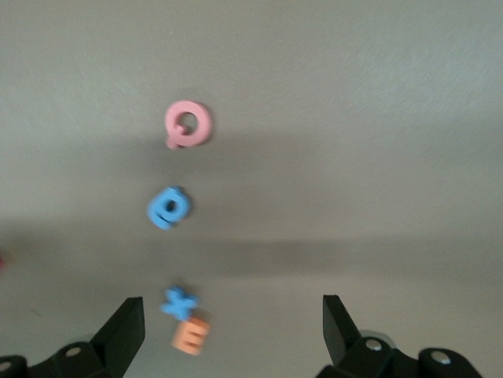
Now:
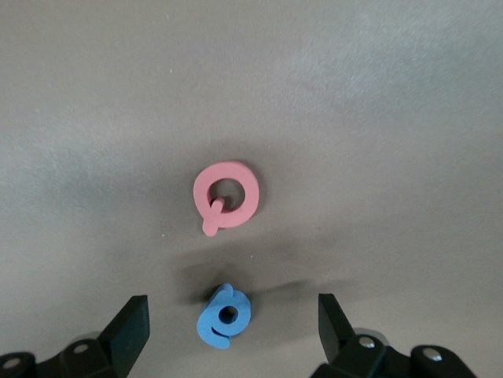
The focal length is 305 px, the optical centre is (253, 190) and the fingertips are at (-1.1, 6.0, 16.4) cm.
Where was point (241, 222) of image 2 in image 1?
[191, 144]
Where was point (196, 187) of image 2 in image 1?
[167, 112]
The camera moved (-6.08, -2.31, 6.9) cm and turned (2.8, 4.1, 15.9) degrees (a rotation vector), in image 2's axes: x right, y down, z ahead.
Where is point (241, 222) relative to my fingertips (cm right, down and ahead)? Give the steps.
Match in image 1: (191, 144)
Lens distortion: small
With the camera's turn undone = (191, 144) rotated by (-2.8, -4.1, -15.9) degrees = (160, 180)
Shift in x = 160 - 241 = -81 px
Pixels from centre = 160 - 253 = -93 px
Depth = (focal length * move right - pixels from centre * move ahead) / shift = (305 * (-6.08) - (-93) * 6.9) / (-81) = (-1854.4 - (-641.7)) / (-81) = -1212.7 / (-81) = 15.0 cm
Right of the camera = (x - centre x) * depth / focal length = (241 - 253) * 15.0 / 305 = -0.6 cm
Down from the camera = (y - centre y) * depth / focal length = (222 - 190) * 15.0 / 305 = 1.6 cm
From the fingertips = (right, down, depth) - fingertips = (-0.6, 1.6, 15.0) - (-1.1, 6.0, 16.4) = (0.5, -4.4, -1.4) cm
Between the fingers? no
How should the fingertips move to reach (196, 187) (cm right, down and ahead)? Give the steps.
Match in image 1: (167, 112)
Lens distortion: small
With the camera's turn undone = (167, 112) rotated by (-2.8, -4.1, -15.9) degrees = (128, 156)
Shift in x = 128 - 196 = -68 px
Pixels from centre = 128 - 253 = -125 px
Depth = (focal length * move right - pixels from centre * move ahead) / shift = (305 * (-6.08) - (-125) * 6.9) / (-68) = (-1854.4 - (-862.5)) / (-68) = -991.9 / (-68) = 14.6 cm
Right of the camera = (x - centre x) * depth / focal length = (196 - 253) * 14.6 / 305 = -2.7 cm
Down from the camera = (y - centre y) * depth / focal length = (187 - 190) * 14.6 / 305 = -0.1 cm
From the fingertips = (right, down, depth) - fingertips = (-2.7, -0.1, 14.6) - (-1.1, 6.0, 16.4) = (-1.6, -6.1, -1.8) cm
Between the fingers? no
